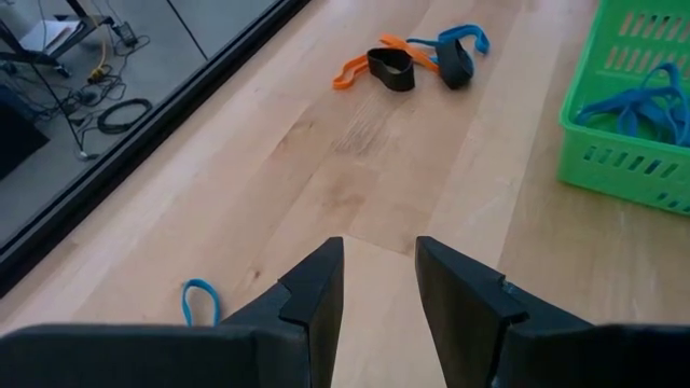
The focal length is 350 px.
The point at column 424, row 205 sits 0.235 m from the camera.
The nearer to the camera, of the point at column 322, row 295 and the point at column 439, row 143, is the point at column 322, row 295.
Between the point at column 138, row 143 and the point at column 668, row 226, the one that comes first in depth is the point at column 668, row 226.
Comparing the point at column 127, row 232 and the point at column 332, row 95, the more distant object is the point at column 332, row 95.
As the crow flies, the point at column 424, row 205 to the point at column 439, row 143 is 0.058 m.
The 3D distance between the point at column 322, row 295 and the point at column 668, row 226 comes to 0.228 m.
